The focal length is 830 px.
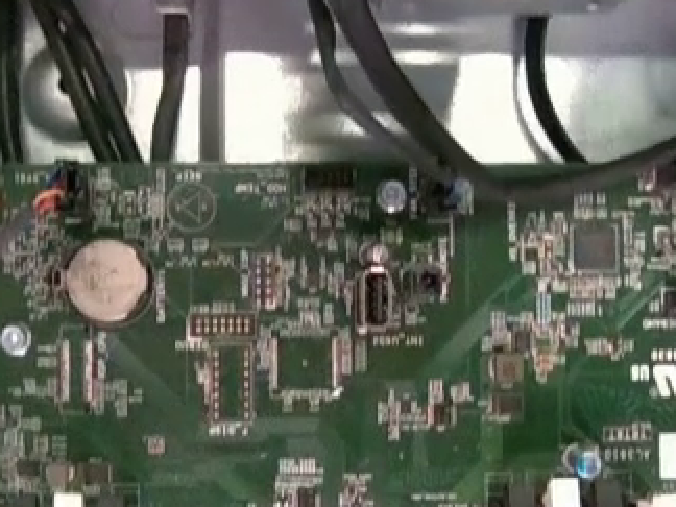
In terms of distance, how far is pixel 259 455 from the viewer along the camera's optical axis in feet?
0.664

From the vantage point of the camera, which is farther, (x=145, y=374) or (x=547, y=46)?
(x=547, y=46)

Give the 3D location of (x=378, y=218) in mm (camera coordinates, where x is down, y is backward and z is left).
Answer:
(-9, -213, -10)

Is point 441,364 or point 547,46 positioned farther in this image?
point 547,46

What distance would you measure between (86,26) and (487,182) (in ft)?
0.388

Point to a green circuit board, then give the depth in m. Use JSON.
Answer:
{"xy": [243, 349], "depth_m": 0.205}

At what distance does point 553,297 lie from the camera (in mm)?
214

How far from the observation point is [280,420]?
204 millimetres

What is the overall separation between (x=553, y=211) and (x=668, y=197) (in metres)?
0.030

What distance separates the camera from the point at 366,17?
0.496 feet

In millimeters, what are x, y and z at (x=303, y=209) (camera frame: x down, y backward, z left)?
(-11, -211, 9)

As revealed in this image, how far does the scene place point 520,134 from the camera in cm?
23.2

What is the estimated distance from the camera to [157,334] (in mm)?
204

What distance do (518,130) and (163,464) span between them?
129 mm

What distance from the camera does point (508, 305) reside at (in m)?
0.213

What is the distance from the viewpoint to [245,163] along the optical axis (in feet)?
0.695

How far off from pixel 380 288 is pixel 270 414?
0.138ft
